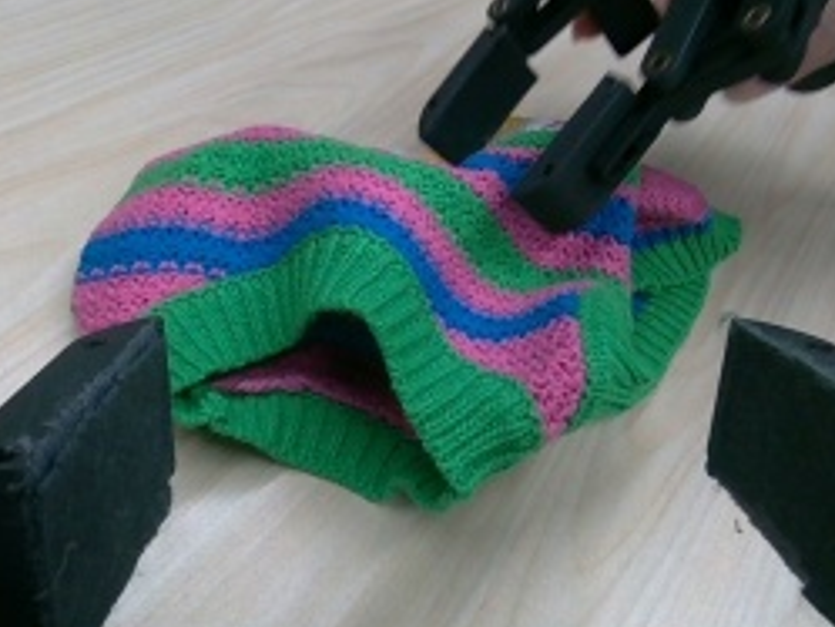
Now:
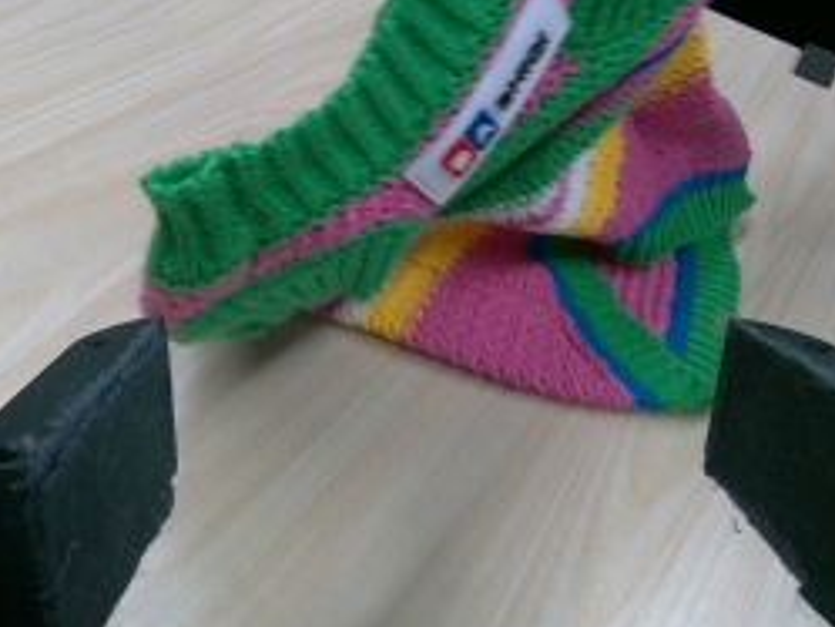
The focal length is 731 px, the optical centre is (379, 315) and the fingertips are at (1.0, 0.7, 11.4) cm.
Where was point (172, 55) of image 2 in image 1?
[186, 28]
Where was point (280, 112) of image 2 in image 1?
[290, 84]
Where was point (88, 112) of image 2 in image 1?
[104, 79]
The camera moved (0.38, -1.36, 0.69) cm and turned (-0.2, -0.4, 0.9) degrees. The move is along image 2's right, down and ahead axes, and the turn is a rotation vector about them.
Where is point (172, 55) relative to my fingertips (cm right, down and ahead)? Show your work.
In image 1: (186, 28)
Lens distortion: small
With the camera's turn undone = (186, 28) rotated by (0.2, 0.4, -0.9) degrees = (187, 29)
Shift in y = 29 - 55 = -26 px
Pixels from centre = 29 - 315 = -286 px
Depth = (focal length · move down - pixels from centre · move ahead) / shift = (731 · (-1.36) - (-286) · 0.69) / (-26) = (-994.16 - (-197.34)) / (-26) = -796.82 / (-26) = 30.6 cm
Right of the camera = (x - centre x) · depth / focal length = (172 - 379) · 30.6 / 731 = -8.7 cm
Down from the camera = (y - centre y) · depth / focal length = (55 - 315) · 30.6 / 731 = -10.9 cm
From the fingertips = (right, down, depth) - fingertips = (-8.7, -10.9, 30.6) - (1.0, 0.7, 11.4) = (-9.7, -11.6, 19.2) cm
Between the fingers? no
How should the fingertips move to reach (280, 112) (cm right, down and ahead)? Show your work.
In image 1: (290, 84)
Lens distortion: small
With the camera's turn undone = (290, 84) rotated by (0.2, 0.4, -0.9) degrees = (291, 83)
Shift in y = 83 - 112 = -29 px
Pixels from centre = 83 - 315 = -232 px
Depth = (focal length · move down - pixels from centre · move ahead) / shift = (731 · (-1.36) - (-232) · 0.69) / (-29) = (-994.16 - (-160.08)) / (-29) = -834.08 / (-29) = 28.8 cm
Right of the camera = (x - centre x) · depth / focal length = (280 - 379) · 28.8 / 731 = -3.9 cm
Down from the camera = (y - centre y) · depth / focal length = (112 - 315) · 28.8 / 731 = -8.0 cm
From the fingertips = (right, down, depth) - fingertips = (-3.9, -8.0, 28.8) - (1.0, 0.7, 11.4) = (-4.9, -8.7, 17.4) cm
Between the fingers? no
